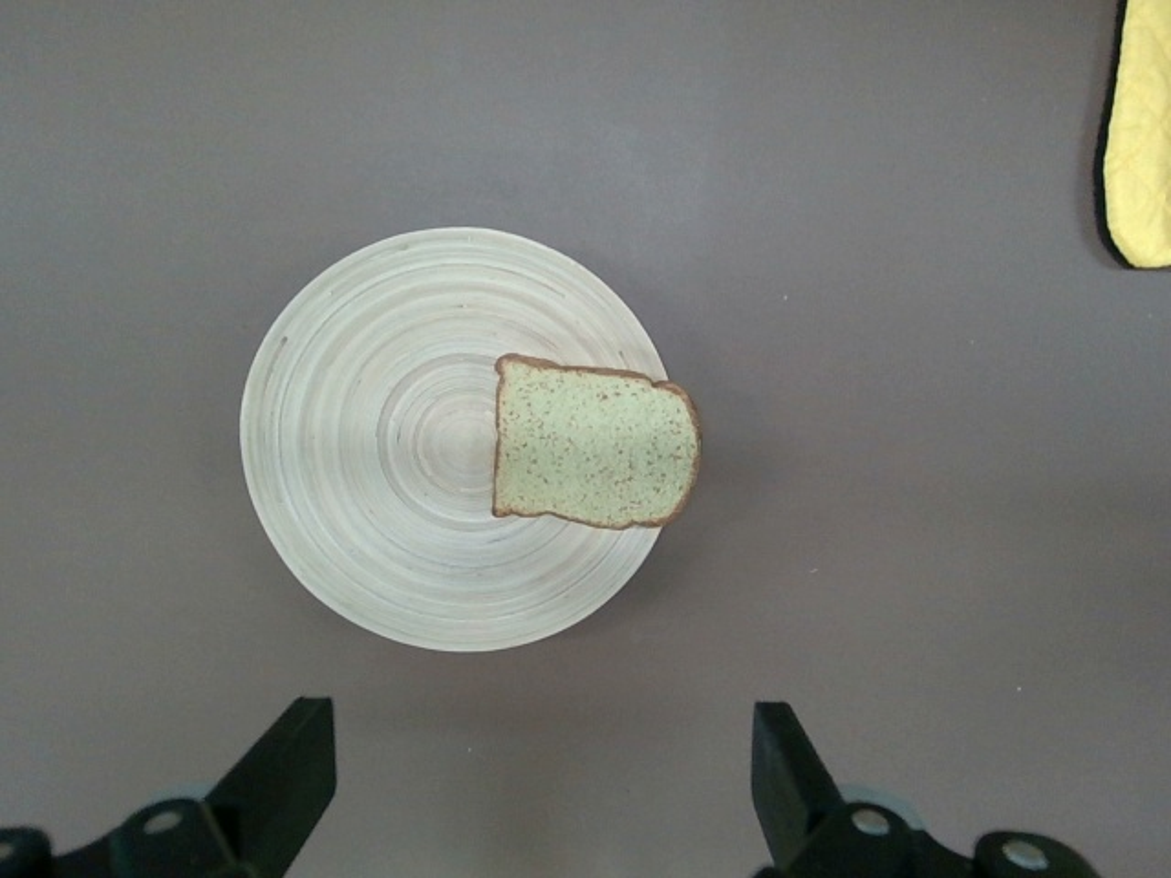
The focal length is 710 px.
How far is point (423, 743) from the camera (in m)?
0.570
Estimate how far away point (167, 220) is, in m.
0.482
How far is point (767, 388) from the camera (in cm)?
52.4
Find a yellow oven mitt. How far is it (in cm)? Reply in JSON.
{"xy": [1137, 163], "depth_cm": 48.6}
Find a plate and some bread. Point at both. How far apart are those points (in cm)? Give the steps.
Plate: at (368, 412), depth ≈ 50.7 cm
Bread: at (595, 443), depth ≈ 48.6 cm
Offset in the image plane ≈ 16.4 cm
Depth offset = 50.7 - 48.6 = 2.1 cm
Straight-line distance = sqrt(offset in the image plane^2 + depth offset^2) = sqrt(16.4^2 + 2.1^2) = 16.5 cm
